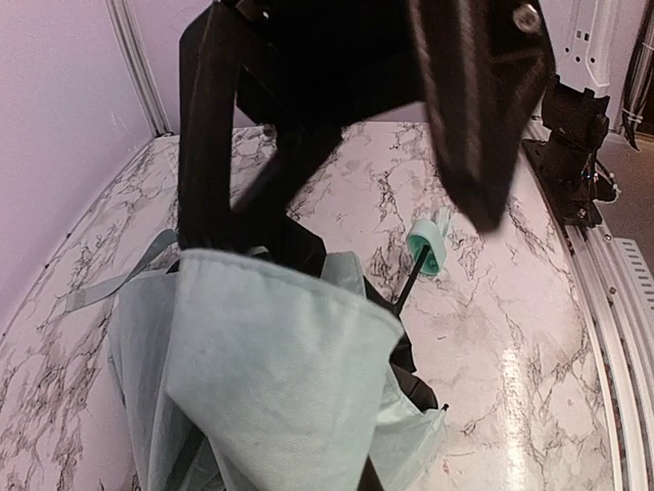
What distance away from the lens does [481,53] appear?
37mm

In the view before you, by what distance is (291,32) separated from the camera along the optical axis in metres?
0.105

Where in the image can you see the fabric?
(276,378)

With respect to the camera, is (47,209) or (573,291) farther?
(47,209)

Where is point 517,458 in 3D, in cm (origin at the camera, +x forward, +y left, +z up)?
(20.4, -13.9, -15.6)

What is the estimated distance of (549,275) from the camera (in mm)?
312

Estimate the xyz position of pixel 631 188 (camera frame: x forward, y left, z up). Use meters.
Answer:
(0.395, -0.466, 0.100)

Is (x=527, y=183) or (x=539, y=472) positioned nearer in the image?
(x=539, y=472)

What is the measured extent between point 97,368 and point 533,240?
49.6cm

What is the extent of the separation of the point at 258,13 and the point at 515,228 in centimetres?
35.7

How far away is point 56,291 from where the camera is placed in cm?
37.3

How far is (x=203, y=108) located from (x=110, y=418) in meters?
0.313

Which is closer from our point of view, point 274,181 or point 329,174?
point 274,181

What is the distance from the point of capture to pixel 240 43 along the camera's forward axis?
93 mm

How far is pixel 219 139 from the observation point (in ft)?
0.279

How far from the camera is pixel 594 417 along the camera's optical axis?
0.684 ft

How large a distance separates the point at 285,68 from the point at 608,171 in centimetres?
56.4

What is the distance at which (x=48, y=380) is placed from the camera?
0.279 m
